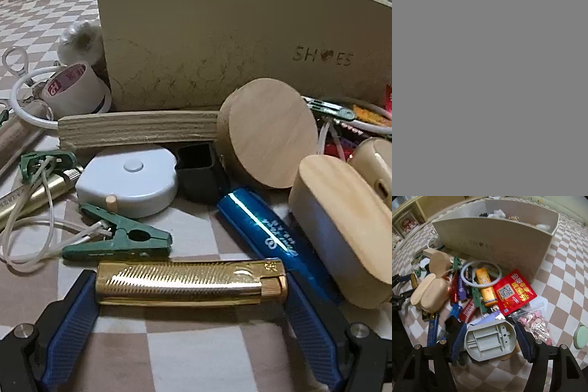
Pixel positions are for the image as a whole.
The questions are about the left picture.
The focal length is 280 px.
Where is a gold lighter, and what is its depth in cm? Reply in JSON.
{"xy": [190, 283], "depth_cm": 10.6}
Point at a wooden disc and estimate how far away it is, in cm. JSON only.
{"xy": [267, 134], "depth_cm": 15.0}
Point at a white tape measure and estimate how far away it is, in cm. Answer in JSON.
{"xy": [130, 184], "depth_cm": 14.1}
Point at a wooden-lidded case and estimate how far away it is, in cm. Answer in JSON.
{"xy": [356, 230], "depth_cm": 10.7}
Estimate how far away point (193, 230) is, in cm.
14.3
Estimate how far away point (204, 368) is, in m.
0.095
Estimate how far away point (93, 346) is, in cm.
9.7
